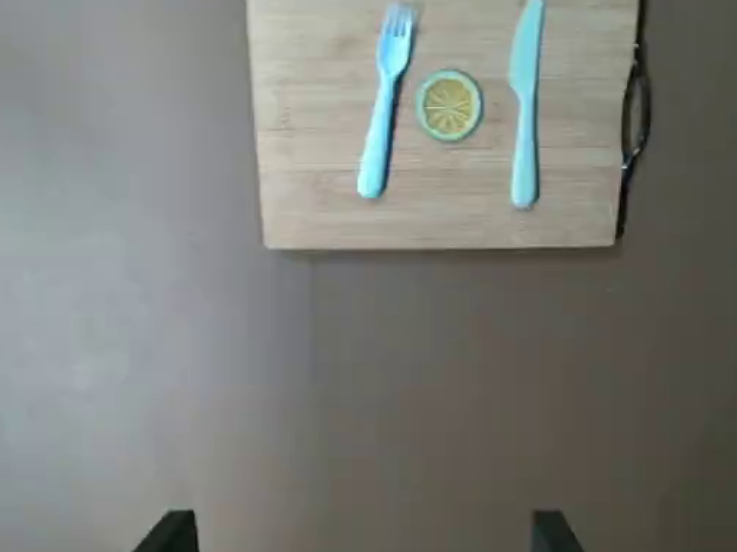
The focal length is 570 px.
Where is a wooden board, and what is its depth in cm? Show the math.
Location: (315, 15)
Opposite edges: (254, 106), (621, 106)
Apparent span = 621 - 254 = 367 px
Real span ~ 32.8 cm
Depth = focal length * real span / apparent span = 570 * 32.8 / 367 = 50.9 cm
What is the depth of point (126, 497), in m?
0.638
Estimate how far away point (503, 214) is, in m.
0.530
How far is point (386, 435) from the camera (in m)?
0.609
